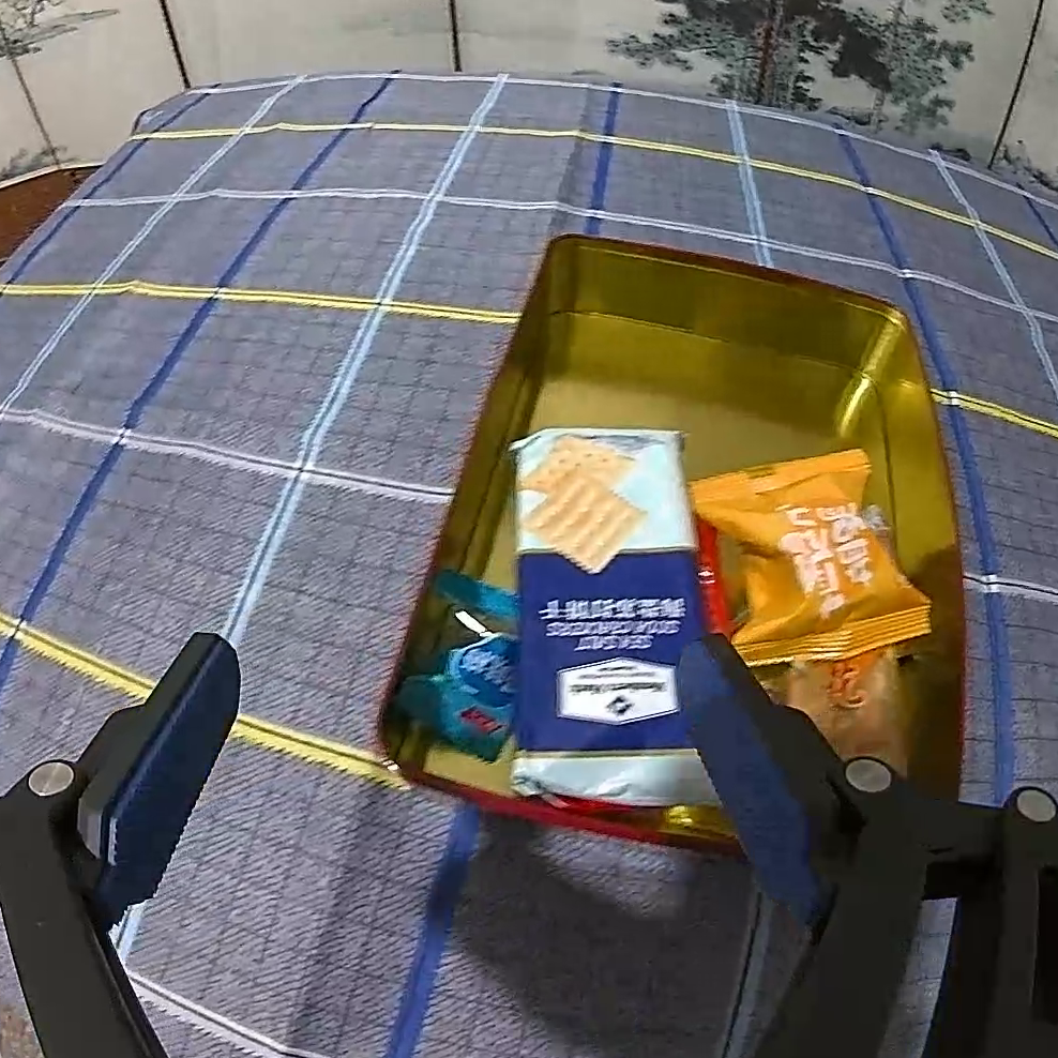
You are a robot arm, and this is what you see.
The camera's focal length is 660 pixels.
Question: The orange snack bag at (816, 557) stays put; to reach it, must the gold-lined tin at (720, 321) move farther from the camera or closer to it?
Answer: closer

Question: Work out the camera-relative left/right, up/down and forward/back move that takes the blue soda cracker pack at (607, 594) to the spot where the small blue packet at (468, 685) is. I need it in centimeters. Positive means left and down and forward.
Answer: 3.8, 3.1, 1.7

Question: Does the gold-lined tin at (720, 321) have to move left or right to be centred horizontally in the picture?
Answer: left

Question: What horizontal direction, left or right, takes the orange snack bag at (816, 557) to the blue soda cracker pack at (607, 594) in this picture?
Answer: left

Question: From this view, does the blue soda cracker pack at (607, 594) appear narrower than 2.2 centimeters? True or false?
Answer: False.

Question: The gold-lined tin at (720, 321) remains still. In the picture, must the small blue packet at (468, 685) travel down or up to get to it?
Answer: up

